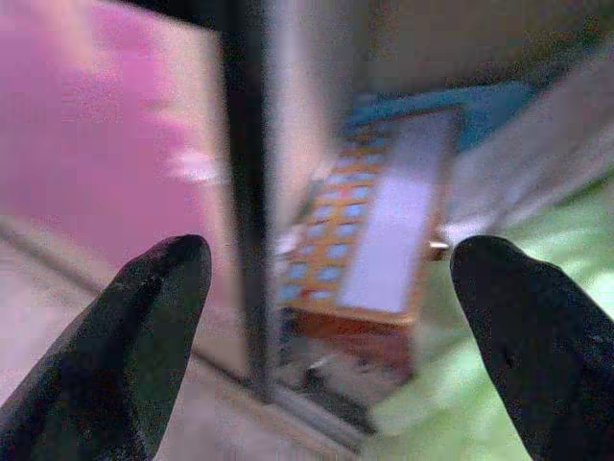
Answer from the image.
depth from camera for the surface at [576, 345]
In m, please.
About 0.058 meters
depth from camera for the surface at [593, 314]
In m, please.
About 0.063 meters
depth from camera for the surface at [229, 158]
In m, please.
About 0.330 meters
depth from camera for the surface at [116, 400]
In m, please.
About 0.057 meters
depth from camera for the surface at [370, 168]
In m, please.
About 0.639 meters
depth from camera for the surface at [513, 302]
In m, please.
About 0.074 meters
